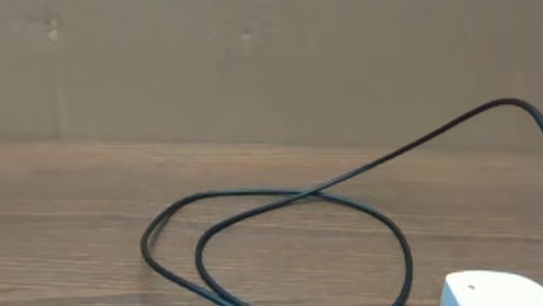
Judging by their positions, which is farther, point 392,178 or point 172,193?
point 392,178

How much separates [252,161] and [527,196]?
0.250m

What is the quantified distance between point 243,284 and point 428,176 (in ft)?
0.826

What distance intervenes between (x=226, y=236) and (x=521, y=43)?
1.163ft

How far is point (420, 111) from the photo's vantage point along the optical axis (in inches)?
25.23

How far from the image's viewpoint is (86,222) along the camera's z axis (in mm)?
480

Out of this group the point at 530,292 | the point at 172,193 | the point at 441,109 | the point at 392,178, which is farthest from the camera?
the point at 441,109

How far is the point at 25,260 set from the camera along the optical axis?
428mm

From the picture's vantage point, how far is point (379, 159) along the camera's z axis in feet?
1.986

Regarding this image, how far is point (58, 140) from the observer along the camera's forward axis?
0.625m

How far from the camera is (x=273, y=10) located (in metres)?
0.593

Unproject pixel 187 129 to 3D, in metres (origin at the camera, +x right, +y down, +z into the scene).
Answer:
(-0.090, -0.024, 0.636)

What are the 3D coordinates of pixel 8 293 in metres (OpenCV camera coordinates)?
(-0.178, 0.096, 0.391)

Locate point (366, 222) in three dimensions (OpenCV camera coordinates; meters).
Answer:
(0.076, 0.058, 0.508)

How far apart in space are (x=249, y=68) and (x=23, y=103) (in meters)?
0.240

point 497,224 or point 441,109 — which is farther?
point 441,109

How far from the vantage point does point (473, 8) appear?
60.3 cm

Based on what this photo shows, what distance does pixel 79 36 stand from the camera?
59.1cm

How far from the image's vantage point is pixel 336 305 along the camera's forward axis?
1.337ft

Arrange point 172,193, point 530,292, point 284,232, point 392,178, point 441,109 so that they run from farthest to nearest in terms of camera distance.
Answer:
point 441,109, point 392,178, point 172,193, point 284,232, point 530,292

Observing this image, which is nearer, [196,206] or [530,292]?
[530,292]

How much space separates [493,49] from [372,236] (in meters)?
0.251

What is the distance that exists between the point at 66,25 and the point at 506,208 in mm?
443
